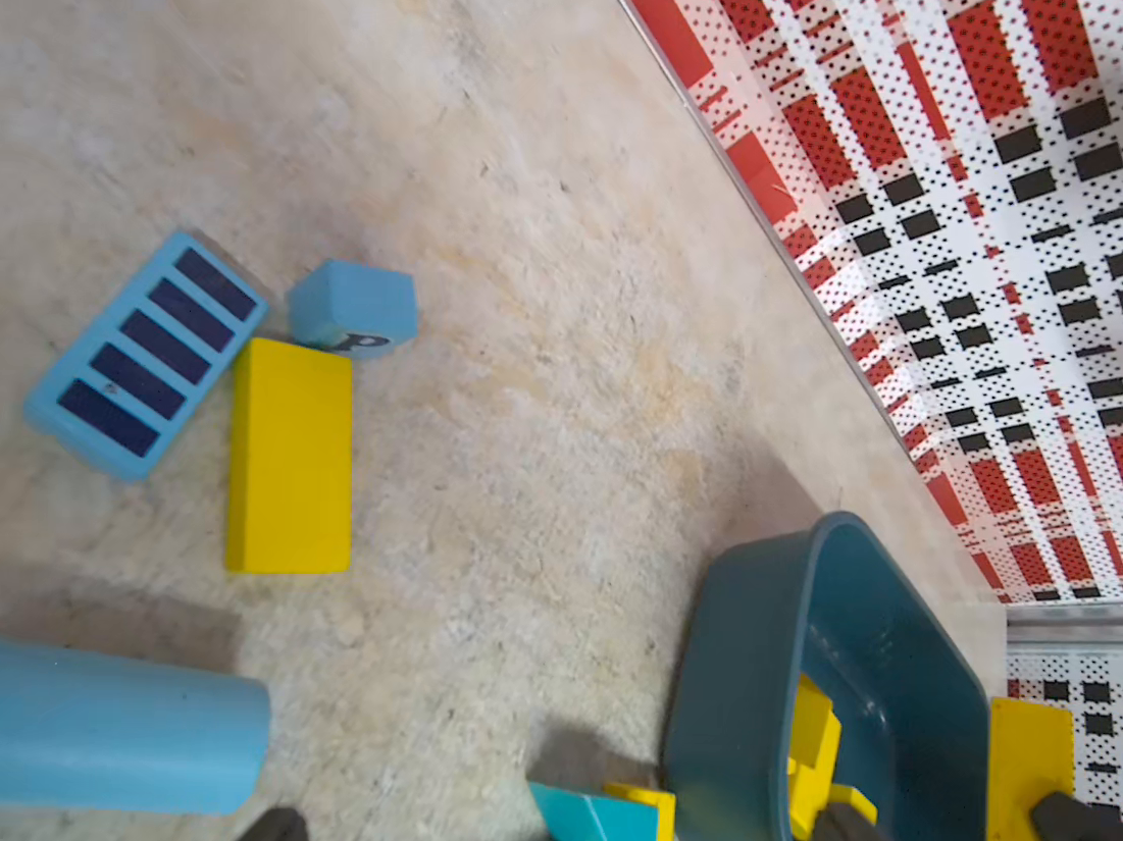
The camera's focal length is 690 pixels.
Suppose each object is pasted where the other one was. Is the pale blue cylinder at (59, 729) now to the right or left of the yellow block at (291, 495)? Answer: right
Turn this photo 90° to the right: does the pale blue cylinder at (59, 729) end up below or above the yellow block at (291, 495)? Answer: above
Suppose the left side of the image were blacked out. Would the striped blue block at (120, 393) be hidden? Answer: yes
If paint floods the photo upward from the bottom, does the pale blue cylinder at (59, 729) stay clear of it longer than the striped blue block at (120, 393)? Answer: no
